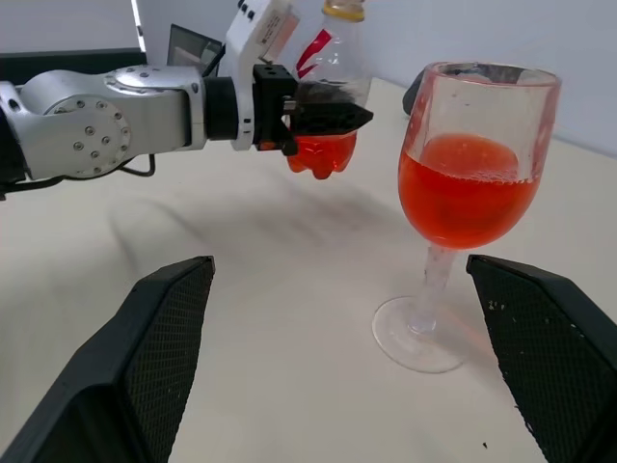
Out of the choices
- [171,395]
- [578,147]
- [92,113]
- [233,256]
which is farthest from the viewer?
[578,147]

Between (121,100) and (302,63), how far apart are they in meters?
0.134

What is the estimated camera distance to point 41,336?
0.268m

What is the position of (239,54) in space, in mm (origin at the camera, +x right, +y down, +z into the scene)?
(-45, -125, 268)

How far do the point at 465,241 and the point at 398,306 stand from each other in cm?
11.1

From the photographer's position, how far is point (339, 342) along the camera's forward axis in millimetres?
268

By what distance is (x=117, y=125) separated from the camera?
254 mm

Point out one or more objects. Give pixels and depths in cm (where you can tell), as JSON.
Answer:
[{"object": "wine glass", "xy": [464, 207]}, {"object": "bottle", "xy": [328, 92], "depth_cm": 29.6}]

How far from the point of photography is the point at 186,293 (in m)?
0.082

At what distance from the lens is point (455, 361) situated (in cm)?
25.7

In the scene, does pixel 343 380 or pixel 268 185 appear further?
pixel 268 185

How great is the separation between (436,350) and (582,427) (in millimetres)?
210

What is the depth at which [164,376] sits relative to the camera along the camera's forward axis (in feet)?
0.228

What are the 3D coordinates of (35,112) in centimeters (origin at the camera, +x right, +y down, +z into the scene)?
(-16.3, -7.3, 23.1)

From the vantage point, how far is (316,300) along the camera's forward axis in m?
0.301

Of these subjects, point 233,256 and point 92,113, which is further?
point 233,256

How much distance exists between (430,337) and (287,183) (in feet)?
0.812

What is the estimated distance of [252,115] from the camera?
0.950ft
